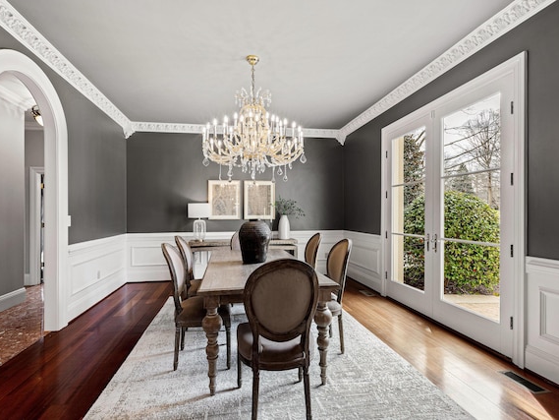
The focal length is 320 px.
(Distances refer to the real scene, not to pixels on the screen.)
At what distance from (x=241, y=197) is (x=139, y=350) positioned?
3452 millimetres

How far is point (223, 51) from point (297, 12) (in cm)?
90

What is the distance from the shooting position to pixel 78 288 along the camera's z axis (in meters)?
3.73

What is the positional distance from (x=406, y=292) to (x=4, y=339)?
4392 millimetres

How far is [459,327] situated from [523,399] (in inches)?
44.4

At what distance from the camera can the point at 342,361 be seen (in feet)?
8.62

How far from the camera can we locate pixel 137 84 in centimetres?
391

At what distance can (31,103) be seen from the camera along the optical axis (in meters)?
4.36

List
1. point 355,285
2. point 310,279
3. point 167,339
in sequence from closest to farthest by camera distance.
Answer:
point 310,279 < point 167,339 < point 355,285

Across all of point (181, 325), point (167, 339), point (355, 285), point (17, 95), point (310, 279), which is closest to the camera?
point (310, 279)

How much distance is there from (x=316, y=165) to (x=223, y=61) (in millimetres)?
3200

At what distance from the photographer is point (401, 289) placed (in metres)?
4.27

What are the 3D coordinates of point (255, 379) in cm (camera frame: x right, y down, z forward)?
(-14, 95, 182)

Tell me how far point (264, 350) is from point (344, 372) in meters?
0.92

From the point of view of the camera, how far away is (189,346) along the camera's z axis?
291cm

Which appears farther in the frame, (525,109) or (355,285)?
(355,285)

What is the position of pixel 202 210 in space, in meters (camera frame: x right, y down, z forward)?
(-1.30, 0.02, 5.41)

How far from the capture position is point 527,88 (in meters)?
2.53

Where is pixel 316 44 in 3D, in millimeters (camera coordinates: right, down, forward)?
(345, -1542, 3032)

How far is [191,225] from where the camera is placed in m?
5.74

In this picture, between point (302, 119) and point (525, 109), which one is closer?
point (525, 109)

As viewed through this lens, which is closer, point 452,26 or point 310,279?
point 310,279

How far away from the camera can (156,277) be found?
5.61 metres
